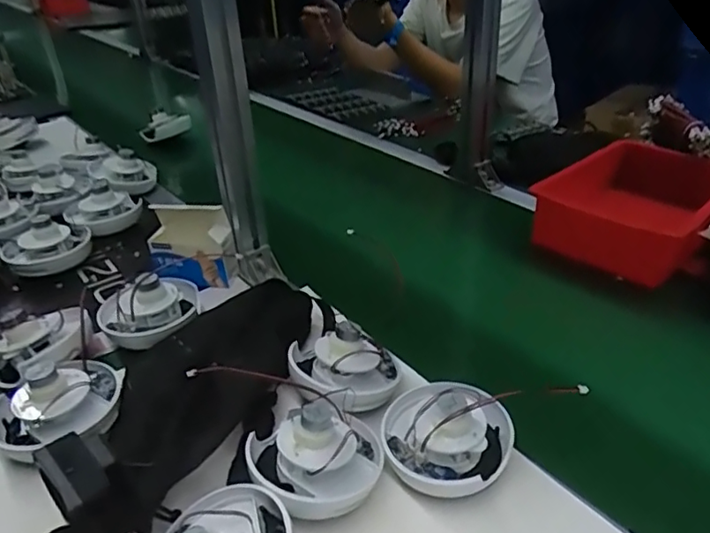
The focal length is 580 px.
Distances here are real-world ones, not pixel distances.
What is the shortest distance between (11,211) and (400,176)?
2.189 ft

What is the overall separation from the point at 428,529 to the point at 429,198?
823 millimetres

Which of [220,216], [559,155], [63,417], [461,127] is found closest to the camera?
[63,417]

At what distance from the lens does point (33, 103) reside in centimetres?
132.1

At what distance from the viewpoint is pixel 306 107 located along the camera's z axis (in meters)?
1.283

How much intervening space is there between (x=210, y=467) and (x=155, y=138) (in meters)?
0.788

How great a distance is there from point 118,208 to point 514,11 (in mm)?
883

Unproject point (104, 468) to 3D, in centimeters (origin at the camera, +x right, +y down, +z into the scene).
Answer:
(-18.1, 14.6, 42.9)

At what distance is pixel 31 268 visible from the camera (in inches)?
29.55

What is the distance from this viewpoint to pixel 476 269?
3.608 feet

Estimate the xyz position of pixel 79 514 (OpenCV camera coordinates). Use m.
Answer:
(-0.183, 0.166, 0.397)

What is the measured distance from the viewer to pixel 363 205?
1.128 meters

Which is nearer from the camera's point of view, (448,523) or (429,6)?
(448,523)

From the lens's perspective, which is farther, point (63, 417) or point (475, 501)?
point (63, 417)

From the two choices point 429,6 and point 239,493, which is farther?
point 429,6

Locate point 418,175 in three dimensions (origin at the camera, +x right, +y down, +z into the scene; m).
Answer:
(0.130, -0.186, 1.171)

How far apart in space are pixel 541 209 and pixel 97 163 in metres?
0.695

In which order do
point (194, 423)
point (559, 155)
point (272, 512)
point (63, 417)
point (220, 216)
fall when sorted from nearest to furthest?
1. point (272, 512)
2. point (194, 423)
3. point (63, 417)
4. point (220, 216)
5. point (559, 155)

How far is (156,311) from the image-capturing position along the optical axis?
63.3cm

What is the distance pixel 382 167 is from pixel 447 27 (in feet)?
1.428

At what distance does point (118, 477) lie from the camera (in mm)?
433

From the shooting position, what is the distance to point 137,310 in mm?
615

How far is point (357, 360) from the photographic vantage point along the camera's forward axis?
53.0 centimetres
